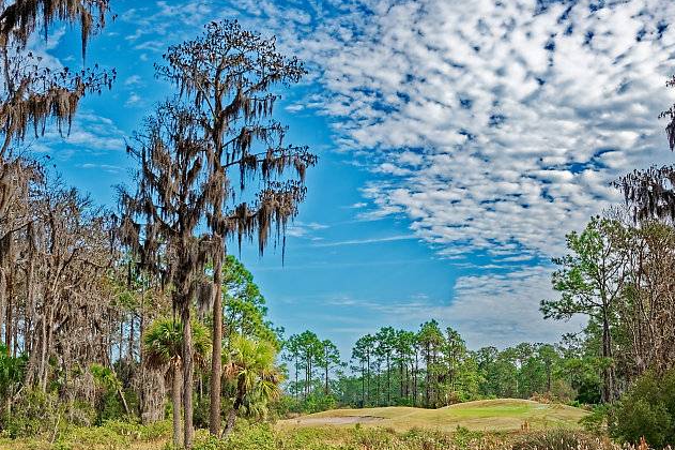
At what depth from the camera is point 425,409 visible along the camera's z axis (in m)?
47.0

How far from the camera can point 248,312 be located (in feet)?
121

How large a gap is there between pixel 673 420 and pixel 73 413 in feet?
62.6

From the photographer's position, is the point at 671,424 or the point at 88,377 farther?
the point at 88,377

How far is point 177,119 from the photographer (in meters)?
19.3

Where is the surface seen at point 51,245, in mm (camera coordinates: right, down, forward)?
(-9604, 710, 24654)

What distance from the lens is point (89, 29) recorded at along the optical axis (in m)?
12.8

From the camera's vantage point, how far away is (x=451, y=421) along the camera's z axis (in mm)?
36692

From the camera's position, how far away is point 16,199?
1250cm

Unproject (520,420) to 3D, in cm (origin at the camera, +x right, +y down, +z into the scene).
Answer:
(765, 826, 3334)

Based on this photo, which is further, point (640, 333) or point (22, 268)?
point (640, 333)

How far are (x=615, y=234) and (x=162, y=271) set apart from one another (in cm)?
2276

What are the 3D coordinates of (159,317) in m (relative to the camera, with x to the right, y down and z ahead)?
(-5.38, 2.80, 22.54)

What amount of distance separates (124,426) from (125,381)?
490 inches

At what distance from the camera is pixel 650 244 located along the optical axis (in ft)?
103

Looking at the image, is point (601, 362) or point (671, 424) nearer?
point (671, 424)

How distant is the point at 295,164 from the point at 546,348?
6576 centimetres

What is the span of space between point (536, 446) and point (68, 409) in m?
16.1

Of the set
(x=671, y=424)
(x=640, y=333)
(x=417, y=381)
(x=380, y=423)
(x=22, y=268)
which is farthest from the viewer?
(x=417, y=381)

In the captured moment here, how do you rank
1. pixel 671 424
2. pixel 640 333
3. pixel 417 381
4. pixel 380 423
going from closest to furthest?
pixel 671 424 → pixel 640 333 → pixel 380 423 → pixel 417 381

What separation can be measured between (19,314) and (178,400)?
52.9ft

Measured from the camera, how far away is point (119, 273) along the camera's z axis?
34.8m

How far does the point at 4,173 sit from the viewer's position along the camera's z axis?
11.9 m
